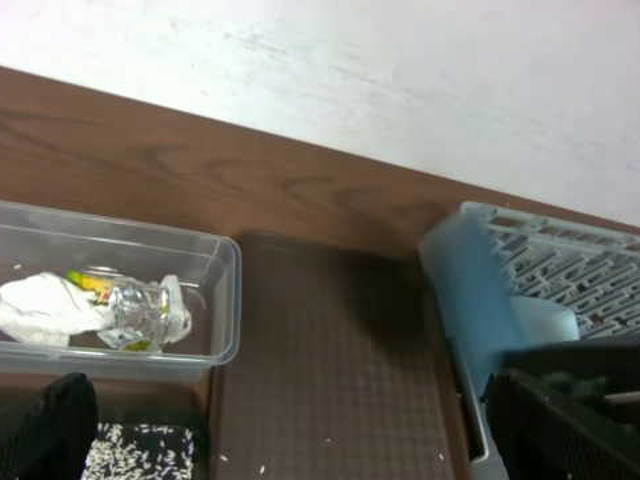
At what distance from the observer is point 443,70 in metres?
0.621

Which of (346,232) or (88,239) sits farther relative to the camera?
(346,232)

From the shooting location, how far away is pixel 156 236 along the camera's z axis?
16.58 inches

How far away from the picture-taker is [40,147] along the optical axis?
20.50 inches

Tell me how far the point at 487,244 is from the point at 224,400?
38.2 centimetres

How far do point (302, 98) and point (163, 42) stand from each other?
0.672 ft

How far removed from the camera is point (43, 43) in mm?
542

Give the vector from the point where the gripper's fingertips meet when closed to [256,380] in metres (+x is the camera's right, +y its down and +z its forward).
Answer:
(-0.062, 0.120, 0.374)

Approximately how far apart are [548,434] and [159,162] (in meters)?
0.582

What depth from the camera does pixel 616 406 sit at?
22.2cm

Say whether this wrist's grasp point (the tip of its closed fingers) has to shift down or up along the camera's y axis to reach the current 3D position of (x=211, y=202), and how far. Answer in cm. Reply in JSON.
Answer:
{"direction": "up", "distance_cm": 8.5}

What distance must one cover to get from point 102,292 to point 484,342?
439 millimetres

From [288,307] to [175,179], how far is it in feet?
0.759

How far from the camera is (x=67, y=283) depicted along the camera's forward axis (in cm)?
41.5

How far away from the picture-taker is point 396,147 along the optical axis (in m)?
0.732

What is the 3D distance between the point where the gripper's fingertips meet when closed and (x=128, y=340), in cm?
32.0

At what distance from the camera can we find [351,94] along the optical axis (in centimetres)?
64.2

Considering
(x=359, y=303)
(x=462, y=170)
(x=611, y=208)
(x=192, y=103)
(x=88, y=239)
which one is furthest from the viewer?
(x=611, y=208)

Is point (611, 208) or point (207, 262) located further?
point (611, 208)

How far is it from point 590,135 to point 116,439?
0.806m

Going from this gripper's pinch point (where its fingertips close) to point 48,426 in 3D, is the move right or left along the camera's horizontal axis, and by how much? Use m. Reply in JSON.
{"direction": "left", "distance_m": 0.041}

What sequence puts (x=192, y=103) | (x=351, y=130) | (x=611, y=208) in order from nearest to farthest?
(x=192, y=103) → (x=351, y=130) → (x=611, y=208)

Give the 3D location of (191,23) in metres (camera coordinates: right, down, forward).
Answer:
(-0.164, -0.275, 0.537)

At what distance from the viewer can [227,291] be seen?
428mm

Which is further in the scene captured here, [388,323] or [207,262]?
[388,323]

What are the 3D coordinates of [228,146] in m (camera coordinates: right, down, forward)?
(-0.138, -0.141, 0.644)

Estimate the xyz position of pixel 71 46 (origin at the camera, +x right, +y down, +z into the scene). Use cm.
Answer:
(-33.0, -25.8, 54.8)
